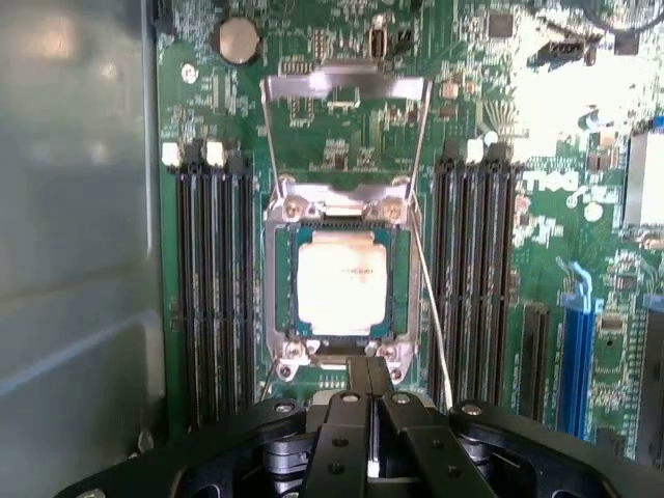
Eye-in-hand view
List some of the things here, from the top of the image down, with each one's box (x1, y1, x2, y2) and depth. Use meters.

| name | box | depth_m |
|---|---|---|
| silver metal panel | [0, 0, 164, 498] | 0.148 |
| green motherboard | [156, 0, 664, 466] | 0.191 |
| metal CPU socket bracket | [260, 60, 433, 384] | 0.192 |
| silver metal panel | [624, 133, 664, 226] | 0.182 |
| black memory slot | [439, 163, 460, 389] | 0.197 |
| black memory slot | [487, 164, 517, 405] | 0.189 |
| black memory slot | [479, 164, 504, 403] | 0.195 |
| black memory slot | [473, 165, 495, 398] | 0.192 |
| black memory slot | [450, 165, 472, 398] | 0.196 |
| black memory slot | [428, 165, 448, 406] | 0.197 |
| black memory slot | [465, 166, 483, 398] | 0.193 |
| black memory slot | [238, 174, 254, 411] | 0.207 |
| black memory slot | [190, 174, 209, 425] | 0.197 |
| black memory slot | [175, 175, 198, 426] | 0.197 |
| black memory slot | [198, 175, 218, 424] | 0.209 |
| black memory slot | [218, 175, 237, 415] | 0.209 |
| blue expansion slot | [558, 261, 604, 439] | 0.185 |
| black memory slot | [519, 303, 550, 422] | 0.193 |

